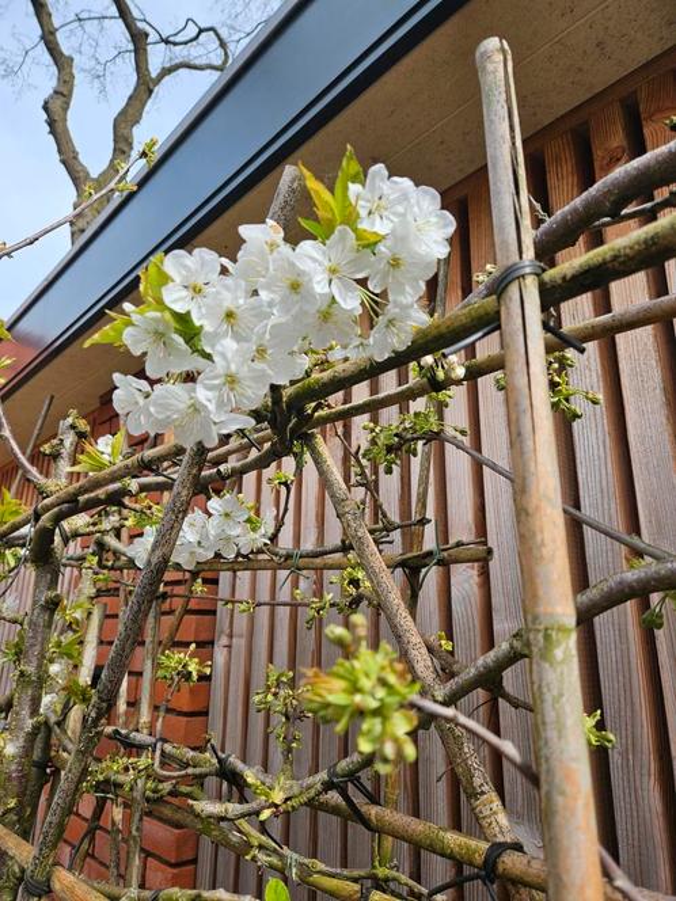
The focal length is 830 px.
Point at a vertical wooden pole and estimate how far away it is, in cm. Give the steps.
Position in the image: (538, 513)
Edge pixels: (490, 38), (578, 900)
Span in pixels = √((578 - 490)² + (900 - 38)²) = 866 px
Actual span ≈ 38.1 cm
Depth = focal length · actual span / span in pixels = 830 · 38.1 / 866 = 36.5 cm
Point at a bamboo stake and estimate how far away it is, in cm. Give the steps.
Position in the image: (416, 652)
Edge pixels: (310, 436), (530, 896)
Span in pixels = √((530 - 310)² + (896 - 436)²) = 510 px
Actual span ≈ 36.2 cm
Depth = focal length · actual span / span in pixels = 830 · 36.2 / 510 = 58.9 cm
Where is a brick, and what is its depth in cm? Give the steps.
Position in the image: (169, 841)
Edge pixels: (143, 829), (196, 854)
Span in pixels = √((196 - 143)² + (854 - 829)²) = 59 px
Actual span ≈ 9.8 cm
Depth = focal length · actual span / span in pixels = 830 · 9.8 / 59 = 137.9 cm
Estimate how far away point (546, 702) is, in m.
0.348
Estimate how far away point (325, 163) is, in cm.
114.5
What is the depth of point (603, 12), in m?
0.871
